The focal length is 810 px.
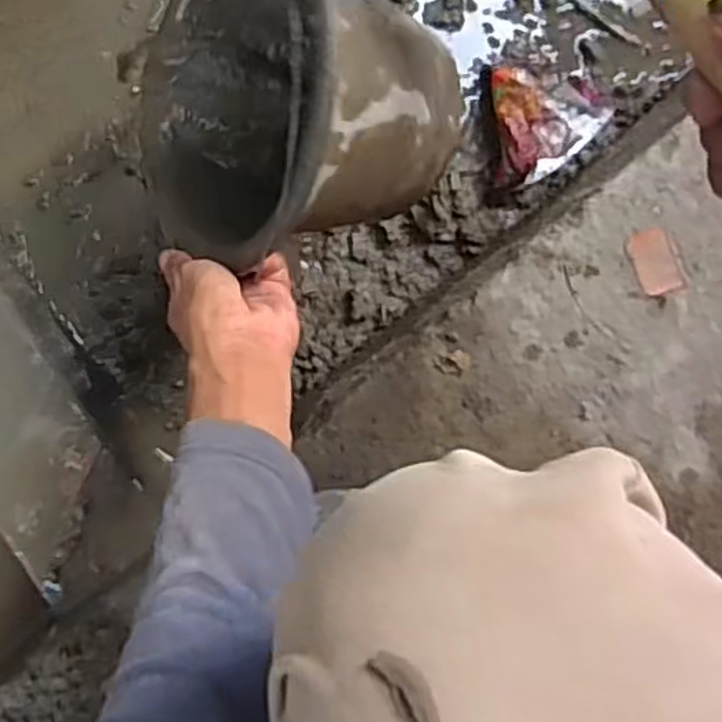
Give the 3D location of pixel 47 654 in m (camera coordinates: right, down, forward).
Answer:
(-0.225, 0.203, 0.592)

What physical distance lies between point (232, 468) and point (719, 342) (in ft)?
1.40

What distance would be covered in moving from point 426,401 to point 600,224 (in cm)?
19.5

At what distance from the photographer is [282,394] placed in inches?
19.30

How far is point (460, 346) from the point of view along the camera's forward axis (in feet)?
2.13

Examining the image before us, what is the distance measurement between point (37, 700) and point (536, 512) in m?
0.50

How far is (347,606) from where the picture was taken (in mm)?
213

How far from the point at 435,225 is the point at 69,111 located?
396 mm

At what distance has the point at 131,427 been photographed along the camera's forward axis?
31.85 inches

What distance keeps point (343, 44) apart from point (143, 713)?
1.212ft

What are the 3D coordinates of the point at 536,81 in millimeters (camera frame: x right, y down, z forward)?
(184, -304, 893)

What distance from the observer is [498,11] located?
0.89 meters

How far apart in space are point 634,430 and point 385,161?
0.28 meters

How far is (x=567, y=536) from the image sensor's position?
0.22 meters

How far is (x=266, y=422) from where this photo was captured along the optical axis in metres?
0.47

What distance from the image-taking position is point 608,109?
0.91 metres

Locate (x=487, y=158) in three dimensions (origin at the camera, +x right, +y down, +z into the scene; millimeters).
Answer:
(129, -218, 880)

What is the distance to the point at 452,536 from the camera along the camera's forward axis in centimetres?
21.4
